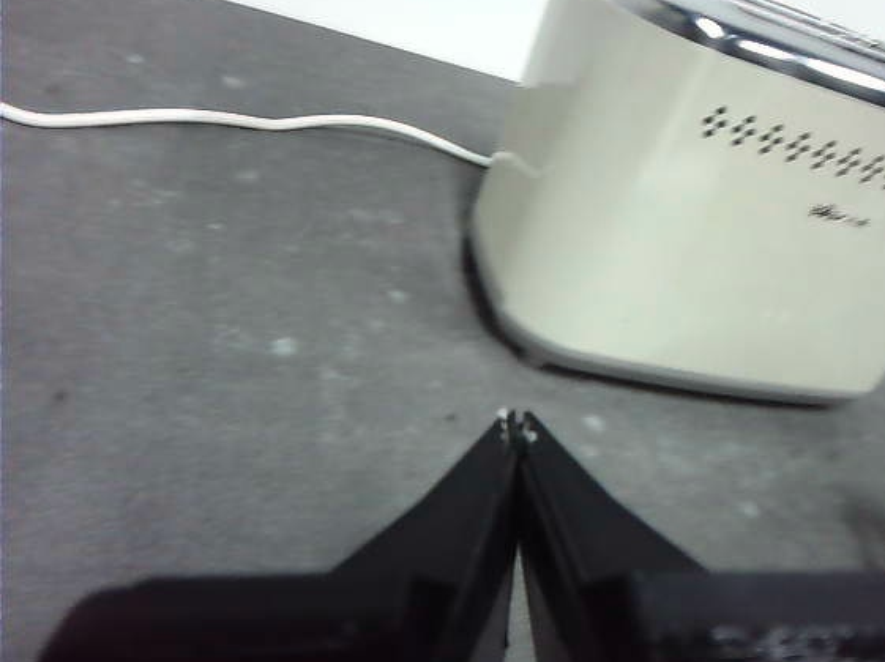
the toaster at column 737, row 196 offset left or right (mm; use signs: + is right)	93
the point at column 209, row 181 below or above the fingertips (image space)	above
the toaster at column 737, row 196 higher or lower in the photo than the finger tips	higher
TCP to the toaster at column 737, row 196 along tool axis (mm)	182
